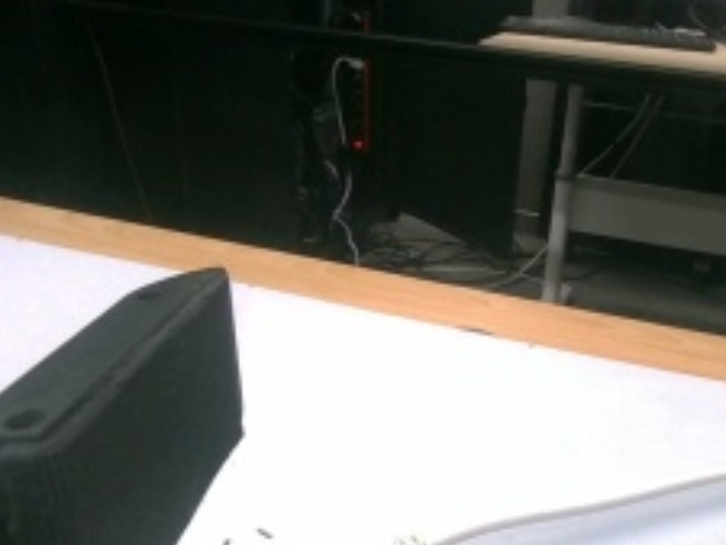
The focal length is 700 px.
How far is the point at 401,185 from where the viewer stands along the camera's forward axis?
7.673 ft

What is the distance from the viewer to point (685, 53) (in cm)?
128.1

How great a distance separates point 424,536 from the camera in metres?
0.277

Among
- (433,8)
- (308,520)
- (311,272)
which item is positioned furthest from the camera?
(433,8)

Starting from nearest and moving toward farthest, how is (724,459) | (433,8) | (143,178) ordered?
(724,459), (143,178), (433,8)

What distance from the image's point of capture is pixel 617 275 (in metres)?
2.114

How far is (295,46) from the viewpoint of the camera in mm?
1243

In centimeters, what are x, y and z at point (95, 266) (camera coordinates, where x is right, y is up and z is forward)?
(-18.8, 0.5, 53.4)

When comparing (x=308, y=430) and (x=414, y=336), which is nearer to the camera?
(x=308, y=430)

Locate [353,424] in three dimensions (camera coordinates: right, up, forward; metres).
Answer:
(-0.004, -0.079, 0.375)

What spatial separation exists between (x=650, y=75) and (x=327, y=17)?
3.927ft

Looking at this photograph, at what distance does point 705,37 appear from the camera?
141.3 centimetres

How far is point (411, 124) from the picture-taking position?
2.223m

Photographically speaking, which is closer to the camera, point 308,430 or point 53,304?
point 308,430

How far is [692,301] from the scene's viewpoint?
6.474 ft

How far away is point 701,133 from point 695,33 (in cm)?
53.9

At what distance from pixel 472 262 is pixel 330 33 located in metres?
1.128

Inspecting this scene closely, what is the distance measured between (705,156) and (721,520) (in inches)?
74.12

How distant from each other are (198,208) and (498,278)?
2.847ft

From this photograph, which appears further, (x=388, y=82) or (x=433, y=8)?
(x=388, y=82)

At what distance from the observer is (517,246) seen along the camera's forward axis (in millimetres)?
2188

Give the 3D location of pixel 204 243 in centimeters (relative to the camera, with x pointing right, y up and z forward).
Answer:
(-13.1, 2.5, 62.5)

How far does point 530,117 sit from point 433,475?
1.837 meters
